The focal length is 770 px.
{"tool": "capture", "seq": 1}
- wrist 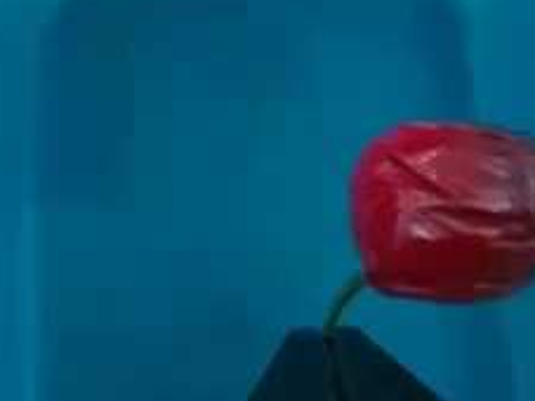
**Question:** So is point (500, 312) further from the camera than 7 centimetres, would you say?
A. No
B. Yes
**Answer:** B

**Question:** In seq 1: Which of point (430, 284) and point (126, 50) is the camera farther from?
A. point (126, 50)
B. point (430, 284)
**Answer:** A

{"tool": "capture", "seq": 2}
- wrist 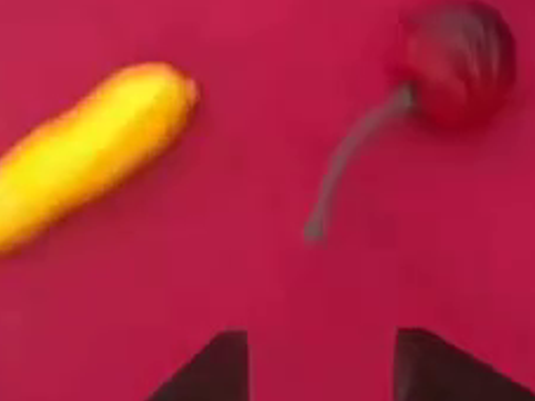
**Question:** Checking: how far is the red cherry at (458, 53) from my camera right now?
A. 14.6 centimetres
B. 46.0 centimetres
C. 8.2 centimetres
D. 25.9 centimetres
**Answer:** A

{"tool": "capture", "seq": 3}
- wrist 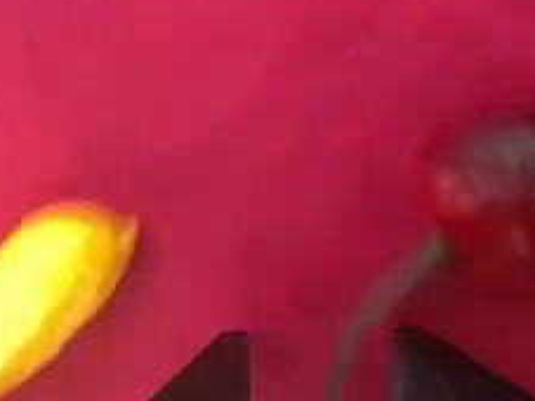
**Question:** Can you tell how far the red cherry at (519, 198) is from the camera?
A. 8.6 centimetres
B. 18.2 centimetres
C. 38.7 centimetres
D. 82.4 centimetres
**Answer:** A

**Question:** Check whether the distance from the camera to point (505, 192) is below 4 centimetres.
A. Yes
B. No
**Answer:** B

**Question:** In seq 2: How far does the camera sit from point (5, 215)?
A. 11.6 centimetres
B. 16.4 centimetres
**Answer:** B

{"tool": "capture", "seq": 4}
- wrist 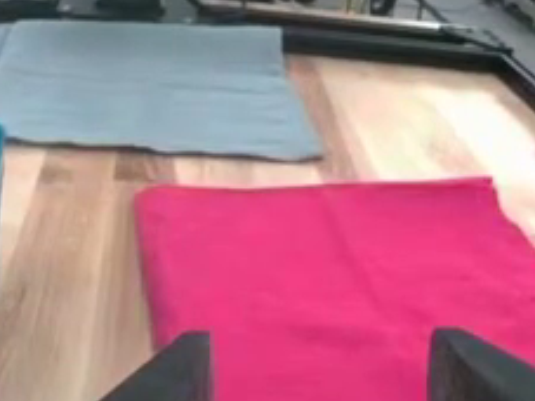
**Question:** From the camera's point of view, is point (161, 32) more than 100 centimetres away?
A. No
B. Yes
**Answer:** A

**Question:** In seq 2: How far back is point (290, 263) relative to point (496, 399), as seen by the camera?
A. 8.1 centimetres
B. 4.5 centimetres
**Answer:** A

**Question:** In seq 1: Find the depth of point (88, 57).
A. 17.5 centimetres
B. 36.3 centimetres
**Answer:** A

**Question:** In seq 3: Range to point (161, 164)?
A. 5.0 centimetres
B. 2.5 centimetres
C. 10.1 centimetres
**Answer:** C

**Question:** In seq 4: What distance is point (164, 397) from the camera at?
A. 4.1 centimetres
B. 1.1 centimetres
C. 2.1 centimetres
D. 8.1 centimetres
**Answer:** D

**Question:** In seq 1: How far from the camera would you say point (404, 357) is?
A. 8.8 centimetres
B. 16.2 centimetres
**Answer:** B

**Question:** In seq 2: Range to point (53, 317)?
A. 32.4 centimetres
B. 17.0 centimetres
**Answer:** B

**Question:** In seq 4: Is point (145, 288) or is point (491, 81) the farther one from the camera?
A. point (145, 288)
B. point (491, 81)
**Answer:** B

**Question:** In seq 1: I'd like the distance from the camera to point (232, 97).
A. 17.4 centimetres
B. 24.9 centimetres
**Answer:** A

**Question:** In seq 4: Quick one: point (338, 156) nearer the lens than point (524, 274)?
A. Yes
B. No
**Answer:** B

